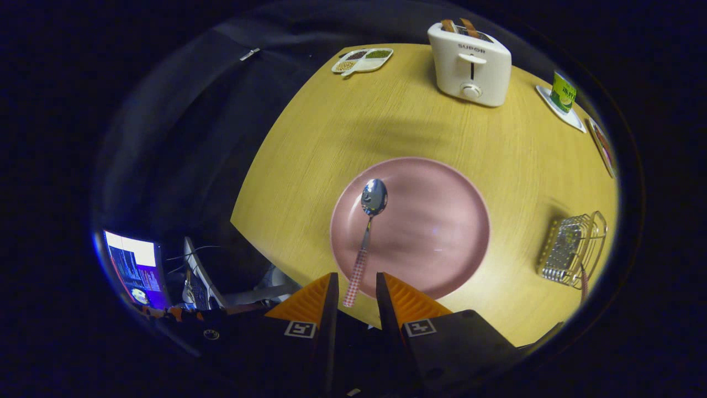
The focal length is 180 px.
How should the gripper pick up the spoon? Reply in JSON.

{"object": "spoon", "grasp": "close the jaws across the handle", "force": "gentle", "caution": "avoid pressing on what it rests on"}

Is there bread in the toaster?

Yes, there is.

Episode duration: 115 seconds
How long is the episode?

115 seconds.

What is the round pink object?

A plate.

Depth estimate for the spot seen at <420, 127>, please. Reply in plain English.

I'd estimate 25.3 centimetres.

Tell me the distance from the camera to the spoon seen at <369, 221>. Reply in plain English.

Around 24.6 centimetres.

